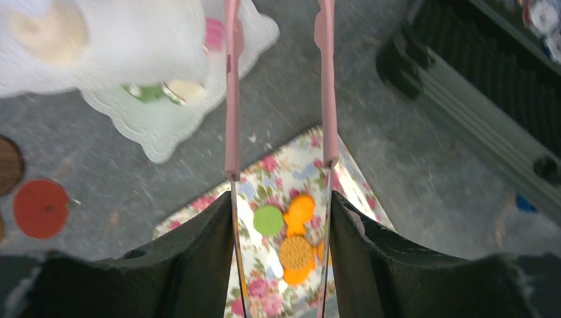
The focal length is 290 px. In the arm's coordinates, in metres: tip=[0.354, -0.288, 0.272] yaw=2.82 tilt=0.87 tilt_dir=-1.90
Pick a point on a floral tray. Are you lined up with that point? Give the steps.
Floral tray: at (287, 173)
Going straight down, the gripper lands at: (281, 170)
Offset right in the picture: about 0.007 m
Offset up in the picture: about -0.005 m
Picture right, in the arm's axes = (cos(yaw), sin(yaw)) = (cos(2.82), sin(2.82)) = (-0.949, 0.316)
Picture up, in the arm's axes = (-sin(yaw), cos(yaw)) = (-0.316, -0.949)
Move = offset right * picture right + offset up * picture up = 0.007 * (-0.949, 0.316) + (-0.005) * (-0.316, -0.949) = (-0.005, 0.007) m
Goal = tip + move = (0.354, -0.288) + (-0.005, 0.007) = (0.349, -0.281) m
Length of the move = sqrt((-0.005)^2 + 0.007^2) = 0.009 m
Lined up (within 0.02 m)? 0.009 < 0.02, so yes
